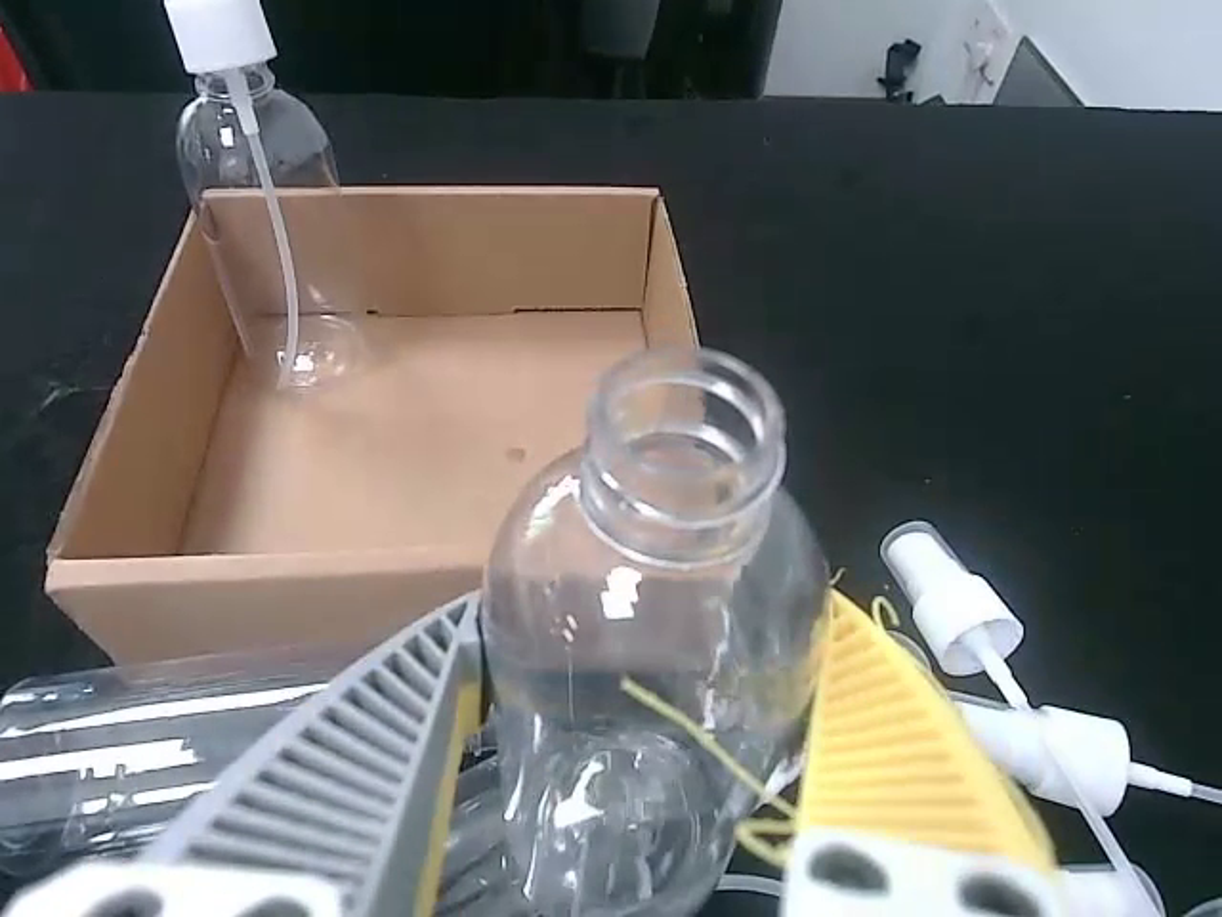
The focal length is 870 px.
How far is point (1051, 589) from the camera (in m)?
0.268
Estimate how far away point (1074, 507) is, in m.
0.289
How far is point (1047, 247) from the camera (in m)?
0.378
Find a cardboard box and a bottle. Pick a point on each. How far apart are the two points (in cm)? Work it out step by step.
Cardboard box: at (243, 514), depth ~ 27.3 cm
Bottle: at (281, 256), depth ~ 26.3 cm
Gap in the image plane ~ 8.0 cm
Depth gap = 27.3 - 26.3 = 1.0 cm
Straight-line distance = sqrt(gap in the image plane**2 + depth gap**2) = sqrt(8.0**2 + 1.0**2) = 8.1 cm
